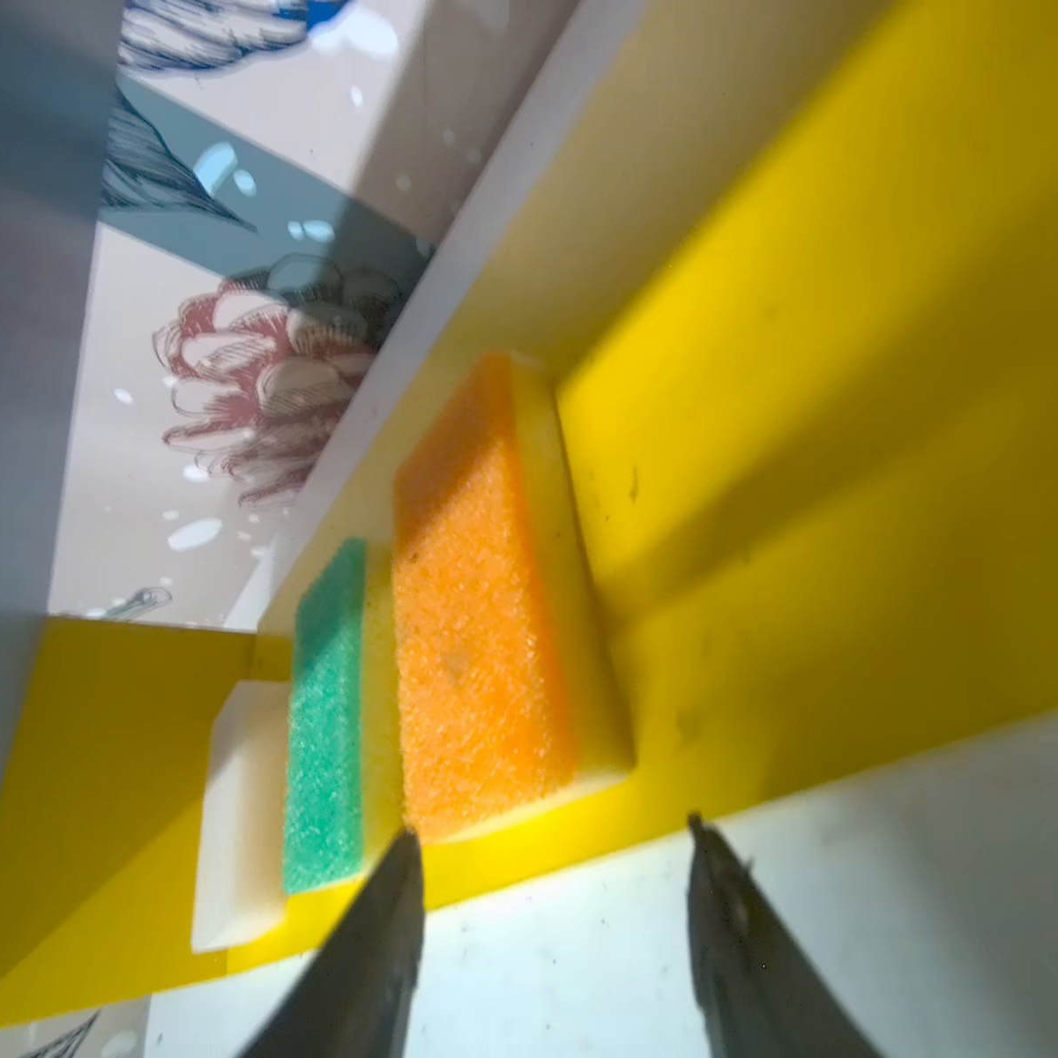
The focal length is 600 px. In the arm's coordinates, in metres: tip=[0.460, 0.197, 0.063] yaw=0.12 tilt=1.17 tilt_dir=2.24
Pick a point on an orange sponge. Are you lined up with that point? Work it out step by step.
Orange sponge: pixel (516, 736)
Going straight down, the gripper lands at: (695, 851)
Error right in the picture ≈ -0.029 m
Error up in the picture ≈ 0.021 m
Picture right, in the arm's axes = (cos(yaw), sin(yaw)) = (cos(0.12), sin(0.12)) = (0.993, 0.120)
Picture up, in the arm's axes = (-sin(yaw), cos(yaw)) = (-0.120, 0.993)
Move = error right × picture right + error up × picture up = -0.029 × (0.993, 0.120) + 0.021 × (-0.120, 0.993) = (-0.031, 0.017) m
New position = tip + move = (0.460, 0.197) + (-0.031, 0.017) = (0.429, 0.214) m
Distance to move = √((-0.031)² + 0.017²) = 0.035 m
Lined up (within 0.02 m)? 0.035 ≥ 0.02, so no
